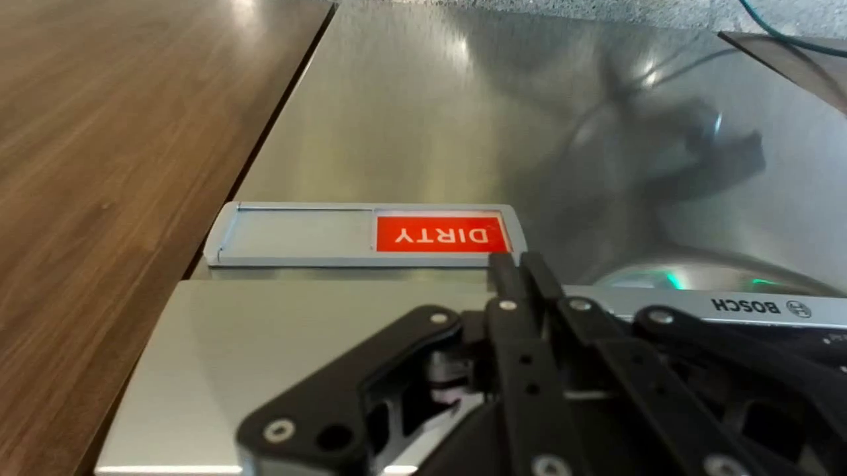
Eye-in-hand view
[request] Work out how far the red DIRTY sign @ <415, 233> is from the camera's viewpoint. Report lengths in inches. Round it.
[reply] Around 11 inches.
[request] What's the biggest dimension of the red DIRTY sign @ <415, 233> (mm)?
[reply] I'd put the red DIRTY sign @ <415, 233> at 77 millimeters.
